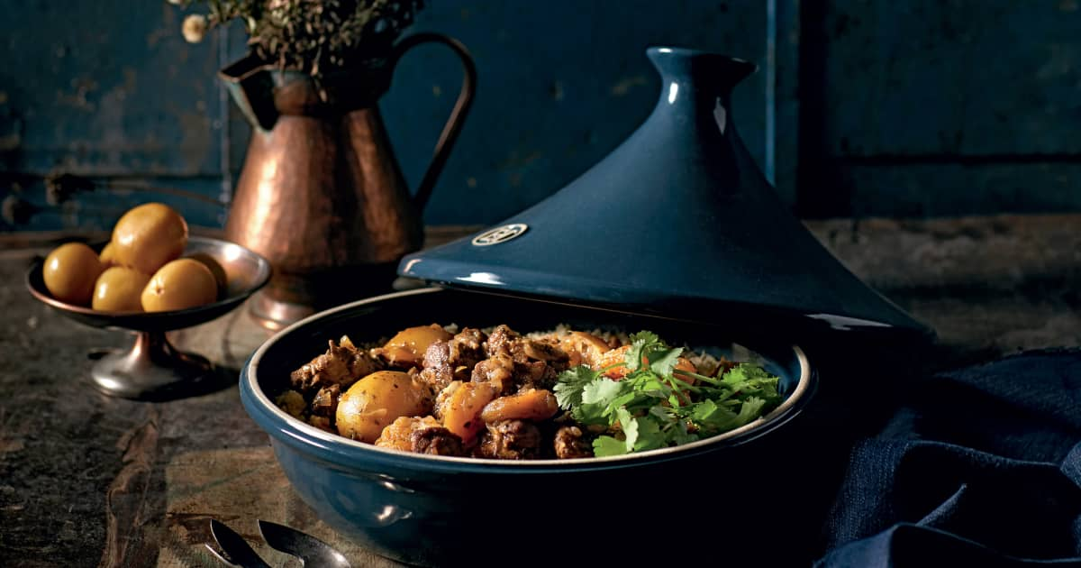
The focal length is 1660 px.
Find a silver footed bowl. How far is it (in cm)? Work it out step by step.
Pixel: (151, 328)
Opposite edges: (91, 369), (270, 271)
Apparent span = sqrt((270 - 91)^2 + (369 - 271)^2) = 204 px
Real span: about 12.7 cm
Depth = focal length * real span / apparent span = 1660 * 12.7 / 204 = 103.3 cm
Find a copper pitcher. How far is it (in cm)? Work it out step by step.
Pixel: (328, 180)
Opposite edges: (295, 319), (358, 66)
Apparent span = sqrt((358 - 295)^2 + (319 - 66)^2) = 261 px
Real span: about 17.4 cm
Depth = focal length * real span / apparent span = 1660 * 17.4 / 261 = 110.7 cm
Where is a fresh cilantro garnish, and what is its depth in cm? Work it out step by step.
Pixel: (663, 398)
Opposite edges: (557, 400), (779, 396)
Apparent span = sqrt((779 - 557)^2 + (400 - 396)^2) = 222 px
Real span: about 10.5 cm
Depth = focal length * real span / apparent span = 1660 * 10.5 / 222 = 78.5 cm
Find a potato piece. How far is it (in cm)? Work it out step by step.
Pixel: (380, 404)
Opposite edges: (337, 422), (427, 385)
Apparent span = sqrt((427 - 337)^2 + (422 - 385)^2) = 97 px
Real span: about 4.7 cm
Depth = focal length * real span / apparent span = 1660 * 4.7 / 97 = 80.4 cm
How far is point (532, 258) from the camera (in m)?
0.85
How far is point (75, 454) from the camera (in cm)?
92.8
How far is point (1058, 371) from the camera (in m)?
0.93
